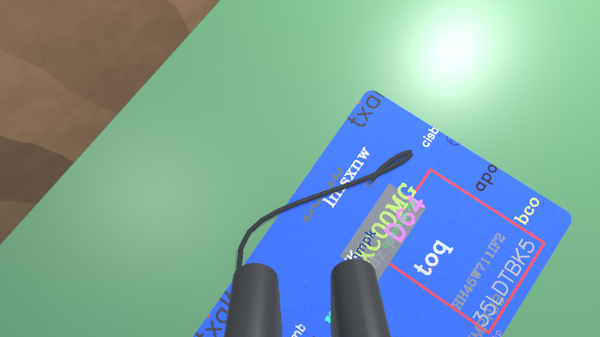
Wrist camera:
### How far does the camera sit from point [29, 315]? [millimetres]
around 392 millimetres

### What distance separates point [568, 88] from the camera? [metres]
around 0.398 metres

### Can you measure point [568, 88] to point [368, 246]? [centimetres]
around 23.5 centimetres

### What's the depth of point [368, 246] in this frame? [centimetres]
around 38.3 centimetres

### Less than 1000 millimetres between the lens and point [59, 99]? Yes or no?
yes

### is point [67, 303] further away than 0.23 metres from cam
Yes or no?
yes

